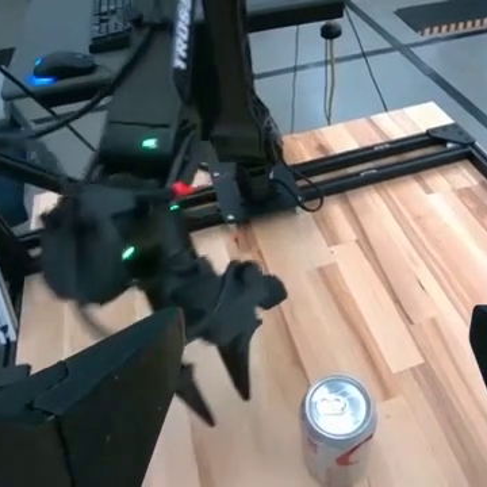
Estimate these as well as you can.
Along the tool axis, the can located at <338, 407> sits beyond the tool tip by 18.7 cm.
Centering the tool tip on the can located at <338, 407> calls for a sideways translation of 2.8 cm to the right.
